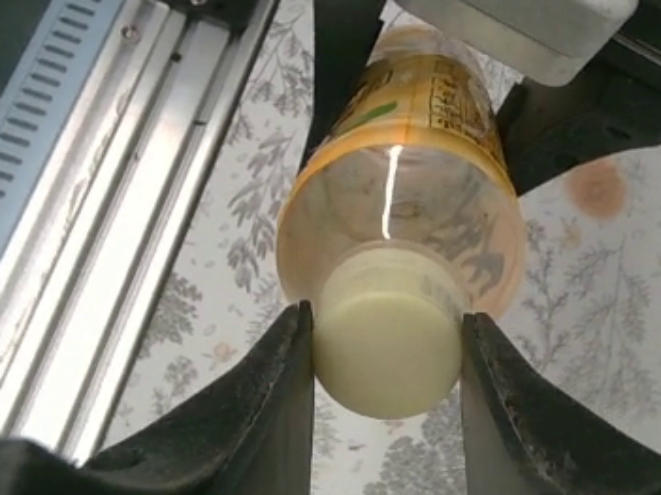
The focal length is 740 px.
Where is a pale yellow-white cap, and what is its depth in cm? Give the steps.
Position in the image: (390, 305)
Opposite edges: (390, 243), (390, 418)
Apparent span = 418 - 243 = 175 px
Actual span ≈ 3.5 cm
Depth = focal length · actual span / apparent span = 740 · 3.5 / 175 = 14.8 cm
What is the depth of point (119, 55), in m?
0.477
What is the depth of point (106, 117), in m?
0.463
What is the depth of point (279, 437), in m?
0.099
